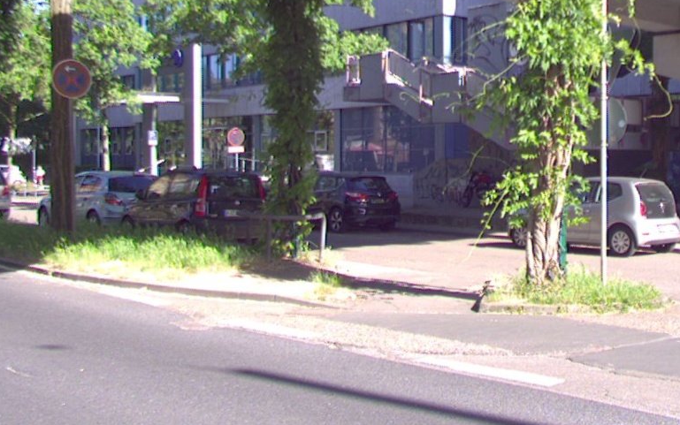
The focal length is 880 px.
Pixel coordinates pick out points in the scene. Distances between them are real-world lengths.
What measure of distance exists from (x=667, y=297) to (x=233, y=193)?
6929 millimetres

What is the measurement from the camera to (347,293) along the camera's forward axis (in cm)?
1182

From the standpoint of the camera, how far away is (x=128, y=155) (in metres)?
69.0

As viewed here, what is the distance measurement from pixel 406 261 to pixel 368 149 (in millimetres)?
27028

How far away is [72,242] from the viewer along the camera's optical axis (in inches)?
580

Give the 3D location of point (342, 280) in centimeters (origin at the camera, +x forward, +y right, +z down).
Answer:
(1285, 6, 94)

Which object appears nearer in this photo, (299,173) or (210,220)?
(299,173)

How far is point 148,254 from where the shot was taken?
13885 millimetres

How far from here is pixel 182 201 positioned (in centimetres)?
1629

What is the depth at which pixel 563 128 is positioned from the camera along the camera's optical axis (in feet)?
32.7

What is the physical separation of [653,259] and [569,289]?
6.70 m

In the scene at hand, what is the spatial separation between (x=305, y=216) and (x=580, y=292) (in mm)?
5861

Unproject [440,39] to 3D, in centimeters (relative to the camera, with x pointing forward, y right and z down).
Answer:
(3849, 448, -744)

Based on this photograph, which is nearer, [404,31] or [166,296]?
[166,296]

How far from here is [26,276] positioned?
14.1 m

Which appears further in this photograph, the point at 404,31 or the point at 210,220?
the point at 404,31

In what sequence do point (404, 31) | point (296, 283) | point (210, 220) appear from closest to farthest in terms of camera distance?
point (296, 283)
point (210, 220)
point (404, 31)

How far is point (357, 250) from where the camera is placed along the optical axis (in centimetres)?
1849

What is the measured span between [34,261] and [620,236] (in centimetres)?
996

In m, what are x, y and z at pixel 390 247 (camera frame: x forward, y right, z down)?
(19.01, 1.11, 0.72)

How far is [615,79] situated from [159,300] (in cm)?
607

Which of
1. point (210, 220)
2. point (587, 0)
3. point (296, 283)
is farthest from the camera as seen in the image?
point (210, 220)

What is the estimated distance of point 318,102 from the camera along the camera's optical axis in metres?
14.1
